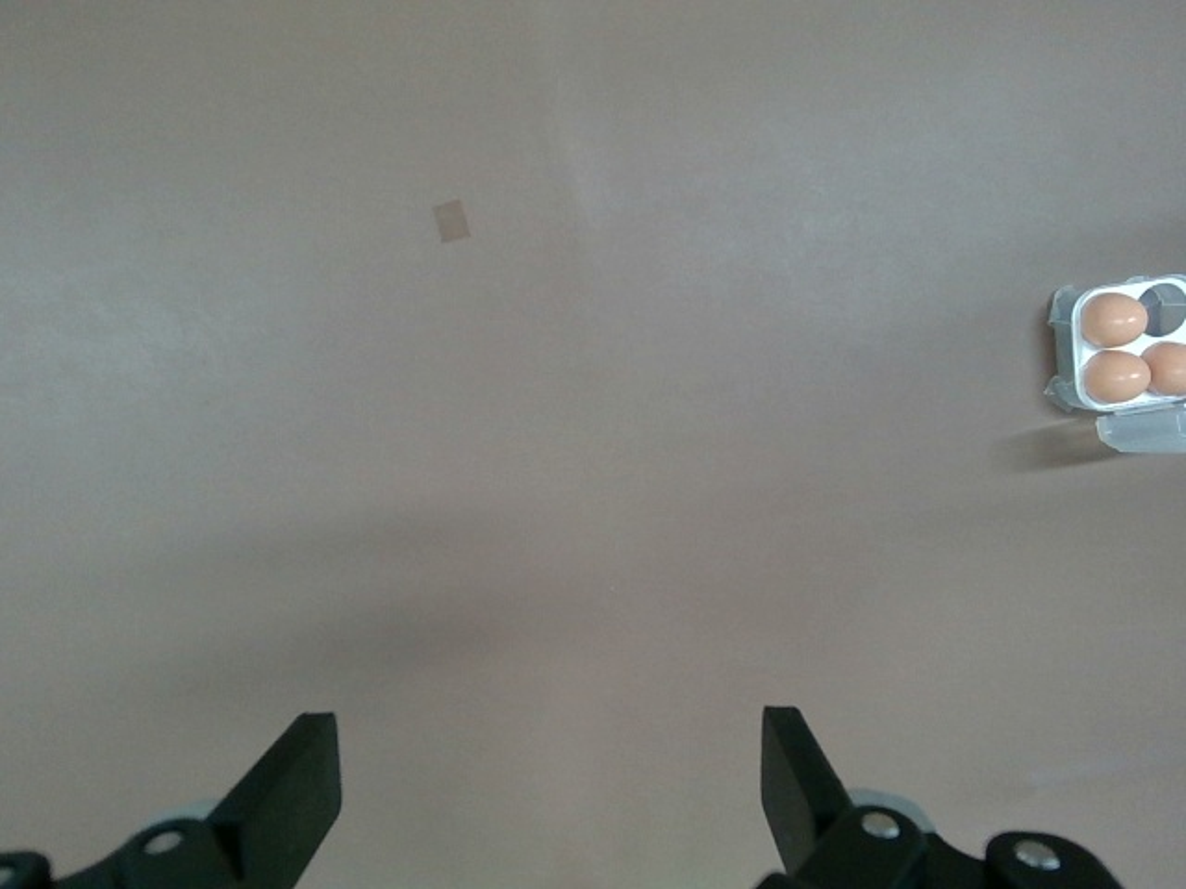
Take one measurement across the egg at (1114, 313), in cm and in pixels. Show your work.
Actual size ≈ 4.0 cm
Opposite edges: (1114, 293), (1114, 345)
Size in the image = 345 - 293 = 52 px
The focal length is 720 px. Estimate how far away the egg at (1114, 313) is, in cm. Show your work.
Distance from the camera = focal length × actual size / size in the image = 720 × 4.0 / 52 = 55.4 cm
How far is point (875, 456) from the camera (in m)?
0.601
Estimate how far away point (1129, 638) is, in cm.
62.9
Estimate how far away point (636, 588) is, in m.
0.613
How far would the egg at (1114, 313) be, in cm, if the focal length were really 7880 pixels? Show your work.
Distance from the camera = focal length × actual size / size in the image = 7880 × 4.0 / 52 = 606.2 cm
